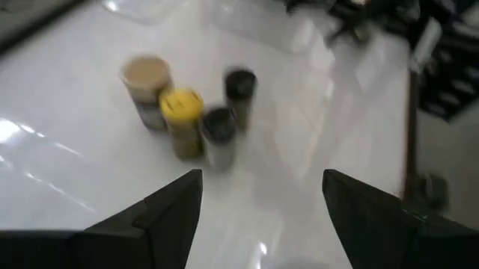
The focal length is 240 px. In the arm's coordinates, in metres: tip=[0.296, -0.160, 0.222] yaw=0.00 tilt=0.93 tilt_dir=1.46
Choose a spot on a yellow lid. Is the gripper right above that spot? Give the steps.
Yellow lid: pixel (182, 101)
Going straight down, the gripper lands at: (224, 250)
Error right in the image ≈ -0.063 m
Error up in the image ≈ 0.144 m
Image right, in the arm's axes = (cos(yaw), sin(yaw)) = (cos(0.00), sin(0.00)) = (1.000, 0.000)
Image up, in the arm's axes = (-sin(yaw), cos(yaw)) = (0.000, 1.000)
Move = error right × image right + error up × image up = -0.063 × (1.000, 0.000) + 0.144 × (0.000, 1.000) = (-0.063, 0.144) m
Goal = tip + move = (0.296, -0.160) + (-0.063, 0.144) = (0.233, -0.016) m
Distance to move = √((-0.063)² + 0.144²) = 0.157 m
Lined up (within 0.02 m)? 0.157 ≥ 0.02, so no
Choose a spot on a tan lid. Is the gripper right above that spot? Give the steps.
Tan lid: pixel (145, 71)
Going straight down, the gripper lands at: (224, 250)
Error right in the image ≈ -0.115 m
Error up in the image ≈ 0.190 m
Image right, in the arm's axes = (cos(yaw), sin(yaw)) = (cos(0.00), sin(0.00)) = (1.000, 0.000)
Image up, in the arm's axes = (-sin(yaw), cos(yaw)) = (0.000, 1.000)
Move = error right × image right + error up × image up = -0.115 × (1.000, 0.000) + 0.190 × (0.000, 1.000) = (-0.115, 0.190) m
Goal = tip + move = (0.296, -0.160) + (-0.115, 0.190) = (0.181, 0.030) m
Distance to move = √((-0.115)² + 0.190²) = 0.222 m
Lined up (within 0.02 m)? 0.222 ≥ 0.02, so no
